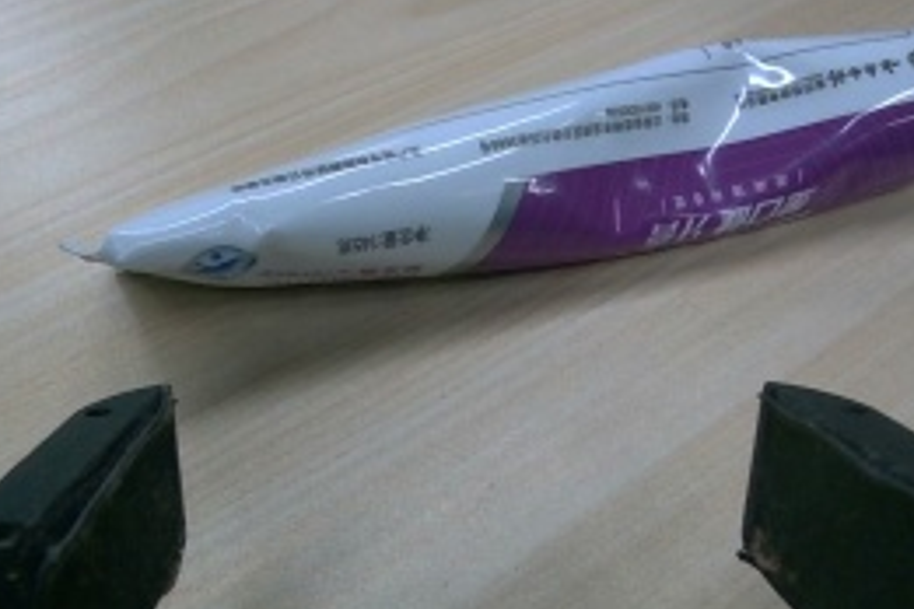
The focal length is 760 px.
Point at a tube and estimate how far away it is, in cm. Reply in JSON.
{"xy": [733, 134], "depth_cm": 14.8}
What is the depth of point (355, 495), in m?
0.131
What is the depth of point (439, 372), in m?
0.145
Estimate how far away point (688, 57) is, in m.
0.149
